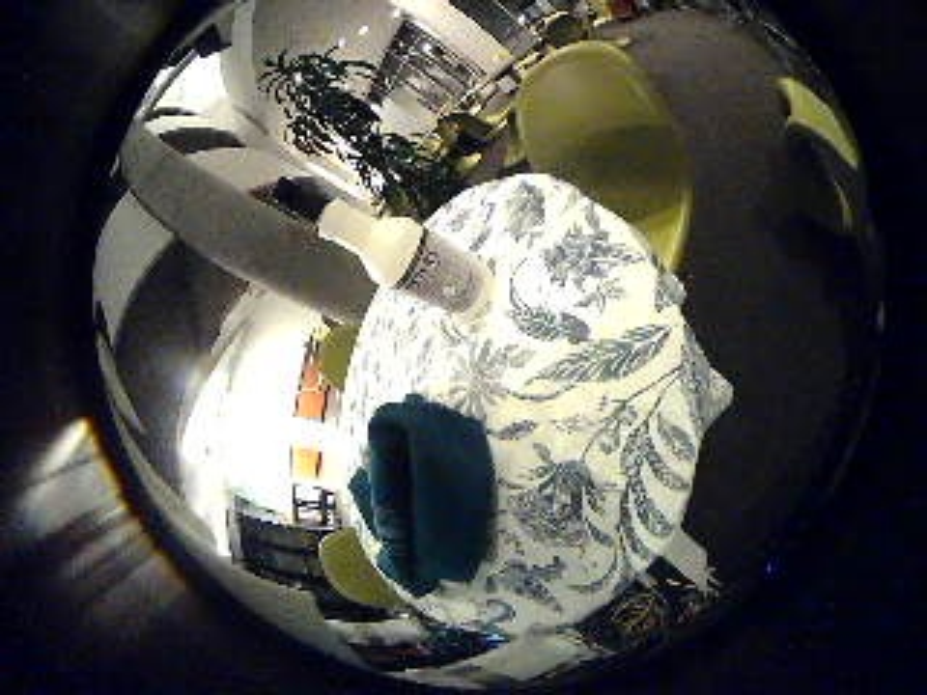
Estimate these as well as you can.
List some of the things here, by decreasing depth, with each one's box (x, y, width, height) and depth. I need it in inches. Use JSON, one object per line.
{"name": "yellow-green chair", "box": [516, 41, 176, 228], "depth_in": 15.9}
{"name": "white plastic bottle", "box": [319, 200, 173, 121], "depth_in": 8.1}
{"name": "floral tablecloth", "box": [339, 174, 394, 460], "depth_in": 6.2}

